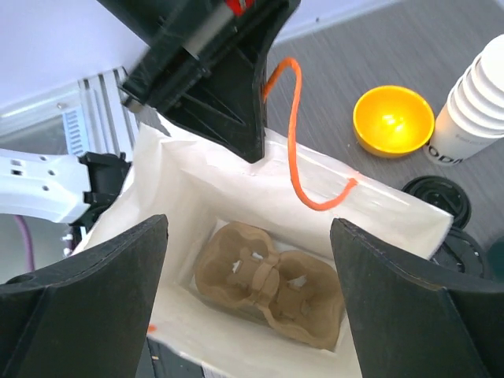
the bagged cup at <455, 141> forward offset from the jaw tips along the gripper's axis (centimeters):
22.1
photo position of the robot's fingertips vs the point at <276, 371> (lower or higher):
higher
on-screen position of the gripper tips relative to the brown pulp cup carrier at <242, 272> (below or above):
above
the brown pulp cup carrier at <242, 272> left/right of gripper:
left
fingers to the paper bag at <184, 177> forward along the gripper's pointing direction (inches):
4.1
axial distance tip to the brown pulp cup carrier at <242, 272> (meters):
0.095
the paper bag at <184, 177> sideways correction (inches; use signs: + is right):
-2.4
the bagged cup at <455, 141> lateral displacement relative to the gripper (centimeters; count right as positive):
26.5
